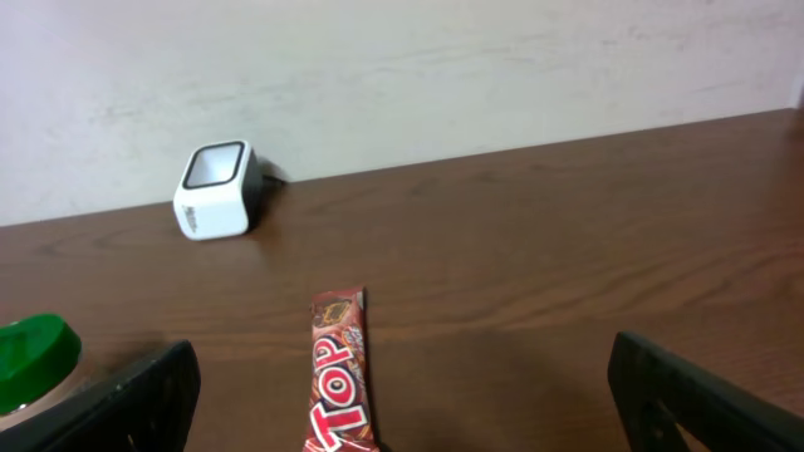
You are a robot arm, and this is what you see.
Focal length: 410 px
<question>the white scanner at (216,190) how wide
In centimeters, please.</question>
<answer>around 10.0 cm</answer>
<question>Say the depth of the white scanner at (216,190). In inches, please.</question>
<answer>around 18.9 in</answer>
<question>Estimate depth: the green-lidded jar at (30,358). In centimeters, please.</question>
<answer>around 24.4 cm</answer>
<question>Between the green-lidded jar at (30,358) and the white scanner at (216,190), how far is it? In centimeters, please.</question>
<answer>around 26.6 cm</answer>
